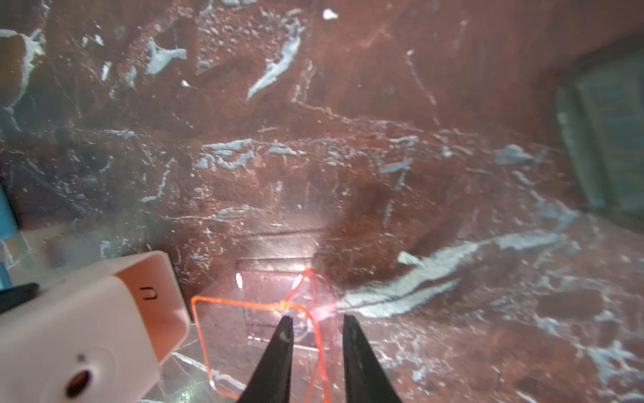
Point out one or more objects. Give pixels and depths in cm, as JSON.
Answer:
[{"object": "tray", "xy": [237, 334], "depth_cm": 14.0}]

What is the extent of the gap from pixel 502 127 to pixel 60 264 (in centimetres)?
28.5

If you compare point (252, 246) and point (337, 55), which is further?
point (252, 246)

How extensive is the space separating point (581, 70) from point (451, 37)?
0.138 feet

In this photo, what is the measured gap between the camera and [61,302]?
92 mm

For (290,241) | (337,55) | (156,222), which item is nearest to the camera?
(337,55)

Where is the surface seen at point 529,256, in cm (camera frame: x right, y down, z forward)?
(8.5, 2.2, 9.0)

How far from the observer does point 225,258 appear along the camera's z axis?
129 mm

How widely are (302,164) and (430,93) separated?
58mm

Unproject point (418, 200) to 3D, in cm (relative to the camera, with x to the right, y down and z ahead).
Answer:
(4.3, 0.1, 9.6)

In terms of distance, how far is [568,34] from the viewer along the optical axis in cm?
7.4

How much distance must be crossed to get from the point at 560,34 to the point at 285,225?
12.1 centimetres

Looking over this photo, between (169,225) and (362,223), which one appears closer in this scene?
(362,223)

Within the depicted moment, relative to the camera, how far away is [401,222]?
10.0 centimetres

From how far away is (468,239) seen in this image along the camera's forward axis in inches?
3.73

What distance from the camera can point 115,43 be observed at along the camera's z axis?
117mm

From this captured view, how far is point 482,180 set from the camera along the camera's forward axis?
0.089m

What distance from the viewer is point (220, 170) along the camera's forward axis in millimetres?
118
